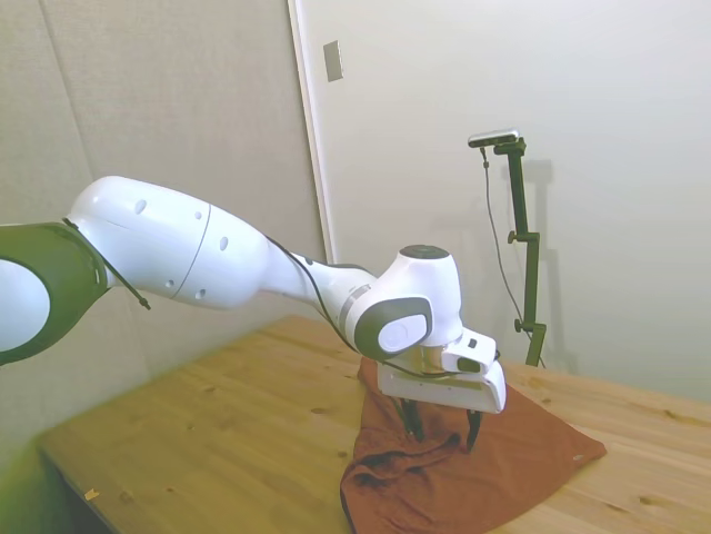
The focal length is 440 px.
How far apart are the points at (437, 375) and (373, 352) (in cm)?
13.7
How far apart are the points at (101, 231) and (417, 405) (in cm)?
52.3
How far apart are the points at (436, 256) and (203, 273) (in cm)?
29.1
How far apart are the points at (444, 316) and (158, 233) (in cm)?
36.8
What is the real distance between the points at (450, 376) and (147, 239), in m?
0.449
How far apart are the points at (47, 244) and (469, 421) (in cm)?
58.6
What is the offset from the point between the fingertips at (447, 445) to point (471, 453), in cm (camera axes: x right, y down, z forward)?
3.2, 0.0, -3.1
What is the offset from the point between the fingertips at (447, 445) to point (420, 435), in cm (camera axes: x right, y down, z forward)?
-4.3, -1.5, 0.4
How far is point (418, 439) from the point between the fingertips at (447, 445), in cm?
4.8
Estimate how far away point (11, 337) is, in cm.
32.5
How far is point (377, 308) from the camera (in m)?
0.548
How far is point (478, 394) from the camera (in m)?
0.639
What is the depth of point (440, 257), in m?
0.575
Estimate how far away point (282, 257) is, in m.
0.583
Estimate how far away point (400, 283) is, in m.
0.568
